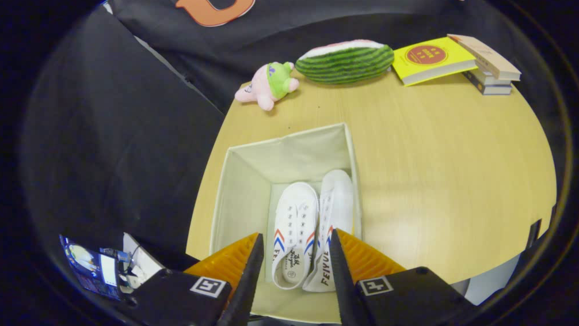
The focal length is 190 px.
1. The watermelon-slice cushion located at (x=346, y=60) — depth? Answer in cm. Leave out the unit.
40.7
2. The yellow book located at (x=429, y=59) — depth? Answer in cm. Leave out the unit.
32.8
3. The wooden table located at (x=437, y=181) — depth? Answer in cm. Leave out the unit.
27.0
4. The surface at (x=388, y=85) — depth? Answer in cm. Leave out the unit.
45.0
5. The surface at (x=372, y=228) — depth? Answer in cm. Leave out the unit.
28.9
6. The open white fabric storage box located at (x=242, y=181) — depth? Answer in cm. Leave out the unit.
30.4
